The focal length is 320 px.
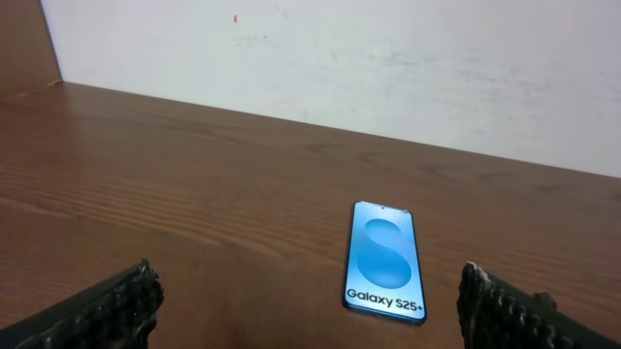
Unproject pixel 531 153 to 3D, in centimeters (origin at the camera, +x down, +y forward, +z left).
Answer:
(-4.1, 60.3, -42.1)

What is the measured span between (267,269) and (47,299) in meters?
0.18

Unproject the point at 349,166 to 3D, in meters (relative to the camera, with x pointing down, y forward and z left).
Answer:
(-0.014, 0.496, -0.057)

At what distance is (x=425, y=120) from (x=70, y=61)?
692 millimetres

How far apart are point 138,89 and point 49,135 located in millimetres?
204

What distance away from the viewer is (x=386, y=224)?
1.233 feet

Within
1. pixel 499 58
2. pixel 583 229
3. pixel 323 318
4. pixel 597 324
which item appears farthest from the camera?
pixel 499 58

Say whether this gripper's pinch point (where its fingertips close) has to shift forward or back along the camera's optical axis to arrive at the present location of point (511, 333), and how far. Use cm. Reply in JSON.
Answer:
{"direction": "back", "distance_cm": 2.0}

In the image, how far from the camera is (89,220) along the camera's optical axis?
1.059ft

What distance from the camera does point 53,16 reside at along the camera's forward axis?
0.57 meters

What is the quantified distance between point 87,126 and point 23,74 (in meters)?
0.21

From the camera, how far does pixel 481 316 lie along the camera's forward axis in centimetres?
8.7

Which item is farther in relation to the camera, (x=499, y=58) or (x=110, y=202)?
(x=499, y=58)

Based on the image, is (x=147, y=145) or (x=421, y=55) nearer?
(x=147, y=145)

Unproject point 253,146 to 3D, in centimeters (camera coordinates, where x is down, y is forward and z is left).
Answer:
(-4.5, 50.5, 9.5)

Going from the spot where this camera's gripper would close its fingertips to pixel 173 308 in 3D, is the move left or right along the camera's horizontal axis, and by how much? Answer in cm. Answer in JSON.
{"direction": "left", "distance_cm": 11.4}

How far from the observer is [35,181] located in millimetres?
361

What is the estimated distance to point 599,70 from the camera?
1.703ft

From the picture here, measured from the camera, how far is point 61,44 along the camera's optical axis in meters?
0.59

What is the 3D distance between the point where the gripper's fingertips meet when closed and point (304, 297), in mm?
203

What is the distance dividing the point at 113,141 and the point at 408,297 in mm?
451

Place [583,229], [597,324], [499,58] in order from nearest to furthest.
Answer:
[597,324], [583,229], [499,58]

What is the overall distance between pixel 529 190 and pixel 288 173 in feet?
1.30

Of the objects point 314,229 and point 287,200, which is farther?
point 287,200

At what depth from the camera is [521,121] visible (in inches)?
22.61

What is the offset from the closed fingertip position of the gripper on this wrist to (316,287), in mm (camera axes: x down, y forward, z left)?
(71, 198, -4)

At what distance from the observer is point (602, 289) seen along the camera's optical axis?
34.4 centimetres
